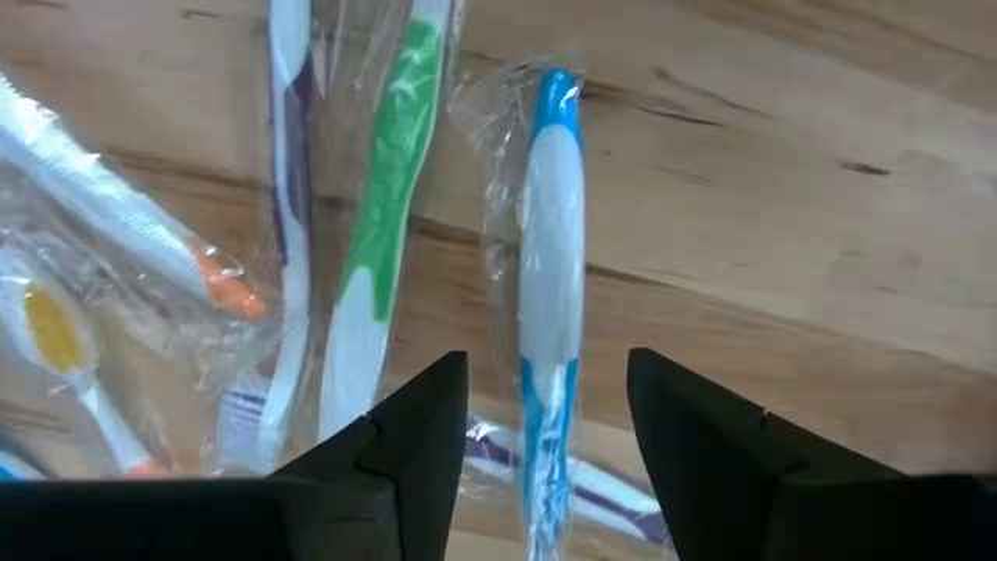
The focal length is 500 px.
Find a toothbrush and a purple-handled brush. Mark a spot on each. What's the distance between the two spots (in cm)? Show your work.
Toothbrush: at (407, 109), depth: about 9.9 cm
Purple-handled brush: at (611, 504), depth: about 14.6 cm
Offset across the image: about 11.1 cm
Depth offset = 14.6 - 9.9 = 4.7 cm
Straight-line distance = sqrt(offset across the image^2 + depth offset^2) = sqrt(11.1^2 + 4.7^2) = 12.1 cm
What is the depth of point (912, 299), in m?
0.12
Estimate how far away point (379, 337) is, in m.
0.12
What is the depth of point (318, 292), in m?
0.12
